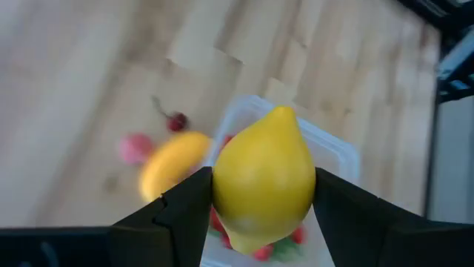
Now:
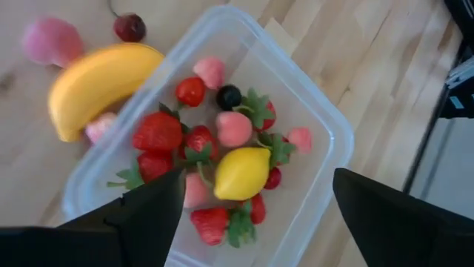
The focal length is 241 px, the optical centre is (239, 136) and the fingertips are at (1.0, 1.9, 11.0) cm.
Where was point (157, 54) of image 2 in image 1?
[204, 137]
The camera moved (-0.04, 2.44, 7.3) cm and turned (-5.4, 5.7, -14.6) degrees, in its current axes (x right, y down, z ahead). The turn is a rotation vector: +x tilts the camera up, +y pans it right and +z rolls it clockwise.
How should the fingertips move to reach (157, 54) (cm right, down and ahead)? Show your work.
In image 1: (204, 137)
Lens distortion: small
Corrected for the turn = (204, 137) rotated by (5.4, -5.7, 14.6) degrees = (183, 102)
Parallax in y = 102 − 54 = 48 px
Pixels from centre = 102 − 136 = -34 px
Depth = (focal length × move down − pixels from centre × move ahead) ÷ parallax = (241 × 2.44 − (-34) × 7.3) ÷ 48 = (588.04 − (-248.2)) ÷ 48 = 836.24 ÷ 48 = 17.4 cm
Right of the camera = (x − centre x) × depth ÷ focal length = (157 − 239) × 17.4 ÷ 241 = -5.9 cm
Down from the camera = (y − centre y) × depth ÷ focal length = (54 − 136) × 17.4 ÷ 241 = -5.9 cm
Offset = (right, down, depth) − fingertips = (-5.9, -5.9, 17.4) − (1.0, 1.9, 11.0) = (-6.9, -7.8, 6.4) cm
Would the fingertips close on that exact spot? no
